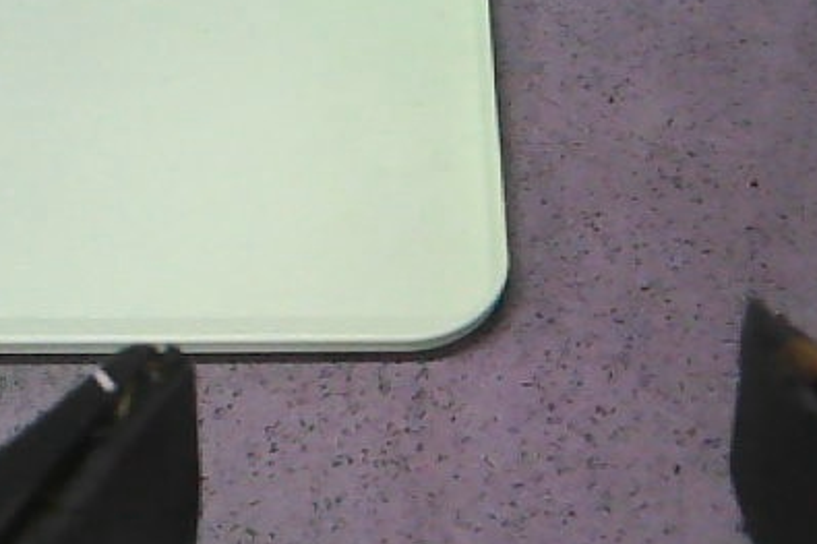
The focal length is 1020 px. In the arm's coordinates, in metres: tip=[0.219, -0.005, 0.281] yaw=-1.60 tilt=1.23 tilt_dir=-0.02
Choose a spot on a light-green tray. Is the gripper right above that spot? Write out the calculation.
Light-green tray: at (75, 133)
Spot straight below the gripper: below the picture
Offset right in the picture ≈ -0.153 m
Offset up in the picture ≈ 0.241 m
Picture right, in the arm's axes = (cos(yaw), sin(yaw)) = (cos(-1.60), sin(-1.60)) = (-0.029, -1.000)
Picture up, in the arm's axes = (-sin(yaw), cos(yaw)) = (1.000, -0.029)
Move = offset right × picture right + offset up × picture up = -0.153 × (-0.029, -1.000) + 0.241 × (1.000, -0.029) = (0.245, 0.146) m
New position = tip + move = (0.219, -0.005) + (0.245, 0.146) = (0.464, 0.141) m
Length of the move = √(0.245² + 0.146²) = 0.285 m
Lined up (within 0.02 m)? 0.285 ≥ 0.02, so no
